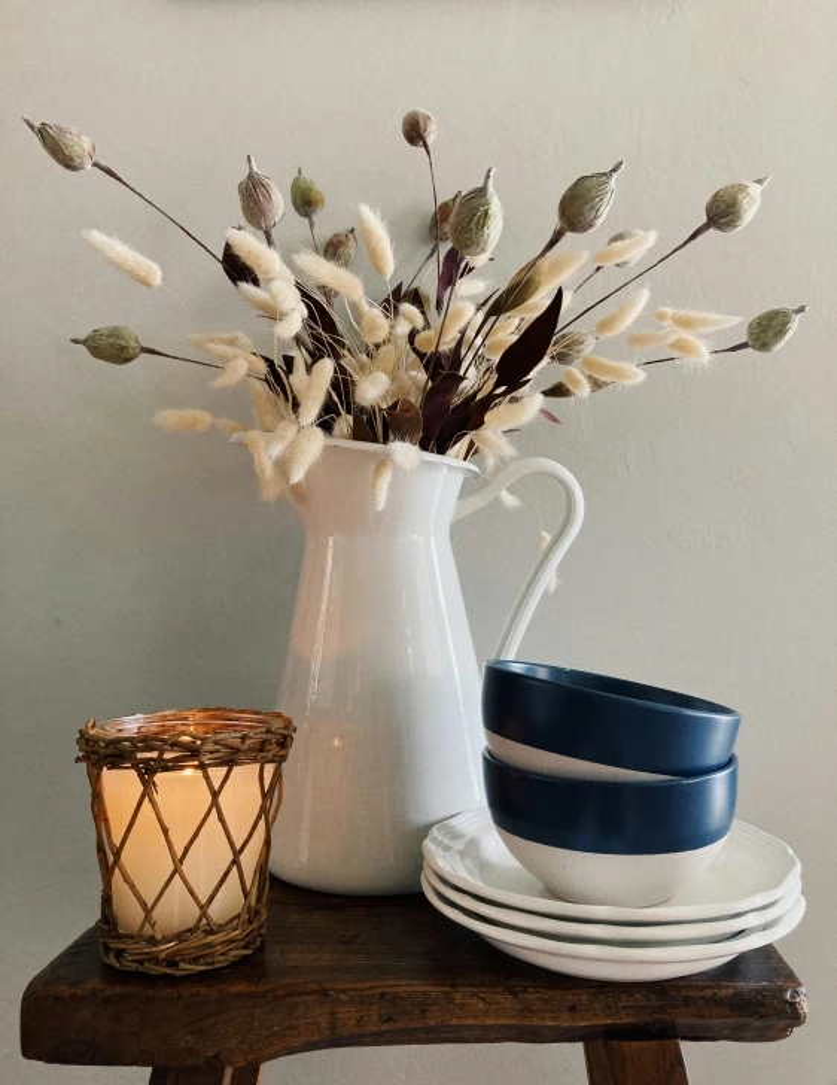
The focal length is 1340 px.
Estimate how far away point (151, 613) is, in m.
1.025
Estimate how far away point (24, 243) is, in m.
1.035
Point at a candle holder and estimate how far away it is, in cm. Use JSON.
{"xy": [185, 833], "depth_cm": 72.6}
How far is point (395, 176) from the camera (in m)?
1.031
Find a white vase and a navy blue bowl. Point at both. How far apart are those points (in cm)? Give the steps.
White vase: pixel (386, 666), depth ≈ 83.1 cm
Navy blue bowl: pixel (605, 719), depth ≈ 69.8 cm
Gap across the image ≈ 11.8 cm
Depth gap = 83.1 − 69.8 = 13.3 cm
Total distance = √(gap across the image² + depth gap²) = √(11.8² + 13.3²) = 17.8 cm
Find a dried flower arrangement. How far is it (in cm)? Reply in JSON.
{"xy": [414, 325], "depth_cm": 81.2}
